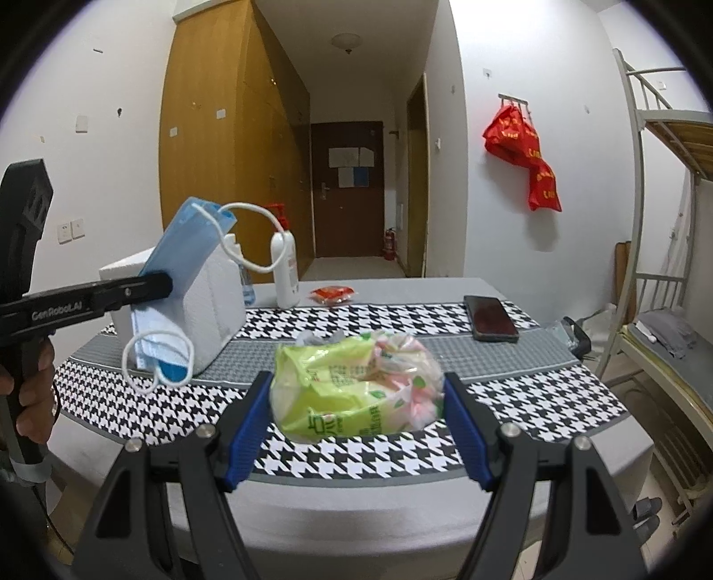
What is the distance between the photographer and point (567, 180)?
117.7 cm

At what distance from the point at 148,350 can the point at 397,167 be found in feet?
12.39

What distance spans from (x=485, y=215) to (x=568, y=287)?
2.733 feet

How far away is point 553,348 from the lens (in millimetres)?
348

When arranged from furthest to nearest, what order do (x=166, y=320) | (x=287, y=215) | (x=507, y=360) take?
(x=287, y=215) → (x=507, y=360) → (x=166, y=320)

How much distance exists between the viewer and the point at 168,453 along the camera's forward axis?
6.1cm

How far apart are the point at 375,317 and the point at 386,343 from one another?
36.5 cm

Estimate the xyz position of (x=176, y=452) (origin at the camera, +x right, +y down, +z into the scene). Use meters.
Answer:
(-0.057, 0.047, 0.063)

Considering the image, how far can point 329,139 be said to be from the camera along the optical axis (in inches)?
134.85

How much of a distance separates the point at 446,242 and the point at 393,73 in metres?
2.65

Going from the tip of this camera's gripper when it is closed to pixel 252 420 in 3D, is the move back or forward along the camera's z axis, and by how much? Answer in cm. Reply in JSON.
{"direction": "back", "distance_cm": 4.7}

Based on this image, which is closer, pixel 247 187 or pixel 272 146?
pixel 247 187

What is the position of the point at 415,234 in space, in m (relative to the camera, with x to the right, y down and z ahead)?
(0.642, -0.758, 2.874)

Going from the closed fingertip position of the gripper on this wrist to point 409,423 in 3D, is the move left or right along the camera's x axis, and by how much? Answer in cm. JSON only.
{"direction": "right", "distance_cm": 1.9}

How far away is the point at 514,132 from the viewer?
100.9 centimetres

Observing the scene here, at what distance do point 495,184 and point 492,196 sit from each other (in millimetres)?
73

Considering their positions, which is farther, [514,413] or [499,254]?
[499,254]

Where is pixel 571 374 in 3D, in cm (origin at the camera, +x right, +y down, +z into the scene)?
(29.9, 9.8, 28.5)

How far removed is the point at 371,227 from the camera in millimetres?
3930

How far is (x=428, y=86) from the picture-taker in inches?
63.00

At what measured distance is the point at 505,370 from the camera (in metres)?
0.32

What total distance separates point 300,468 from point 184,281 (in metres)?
0.18

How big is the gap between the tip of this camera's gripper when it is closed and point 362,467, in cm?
12.9

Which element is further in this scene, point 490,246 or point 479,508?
point 490,246

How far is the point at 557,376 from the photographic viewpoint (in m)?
0.29

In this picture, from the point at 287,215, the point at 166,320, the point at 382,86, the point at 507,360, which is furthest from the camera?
the point at 382,86

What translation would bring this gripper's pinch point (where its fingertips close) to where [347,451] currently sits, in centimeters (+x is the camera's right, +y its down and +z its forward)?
(-1.0, 9.7, 9.3)
